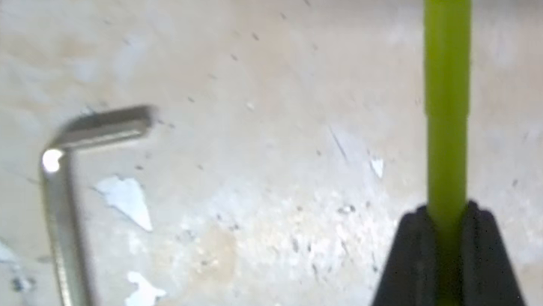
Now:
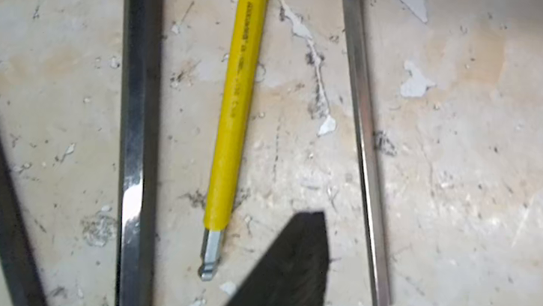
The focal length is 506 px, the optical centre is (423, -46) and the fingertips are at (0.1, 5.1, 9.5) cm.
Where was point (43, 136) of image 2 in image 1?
out of view
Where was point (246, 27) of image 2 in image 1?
out of view
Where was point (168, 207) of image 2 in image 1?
out of view
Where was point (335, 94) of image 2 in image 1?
out of view
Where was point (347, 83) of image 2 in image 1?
[63, 305]
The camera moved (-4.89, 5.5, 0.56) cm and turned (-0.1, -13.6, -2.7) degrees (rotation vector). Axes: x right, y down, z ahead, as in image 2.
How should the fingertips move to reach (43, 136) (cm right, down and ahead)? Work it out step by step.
Match in image 1: out of view, so can't triangulate
Estimated depth ≈ 19.3 cm
Right of the camera ≈ -14.6 cm
Down from the camera ≈ 6.5 cm
From the fingertips = (right, down, depth) − fingertips = (-14.6, 6.5, 19.3) − (0.1, 5.1, 9.5) = (-14.7, 1.4, 9.8) cm
Between the fingers? no
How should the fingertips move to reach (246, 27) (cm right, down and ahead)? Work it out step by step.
Match in image 1: out of view, so can't triangulate
Estimated depth ≈ 16.8 cm
Right of the camera = (x − centre x) × depth ÷ focal length = (246 − 423) × 16.8 ÷ 506 = -5.9 cm
Down from the camera = (y − centre y) × depth ÷ focal length = (27 − (-46)) × 16.8 ÷ 506 = 2.4 cm
From the fingertips = (right, down, depth) − fingertips = (-5.9, 2.4, 16.8) − (0.1, 5.1, 9.5) = (-6.0, -2.7, 7.3) cm
Between the fingers? no
